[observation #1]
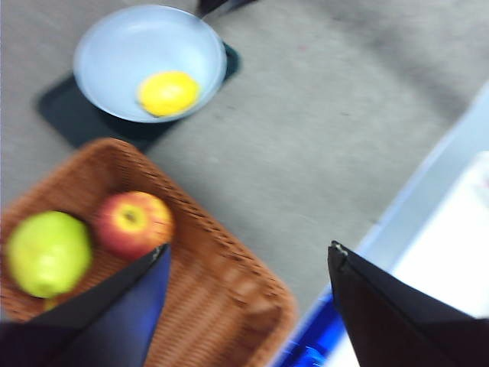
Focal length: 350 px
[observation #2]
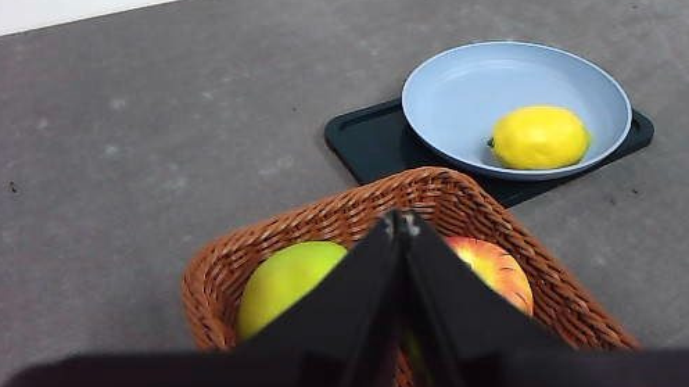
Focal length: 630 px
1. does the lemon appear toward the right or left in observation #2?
right
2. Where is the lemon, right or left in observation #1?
left
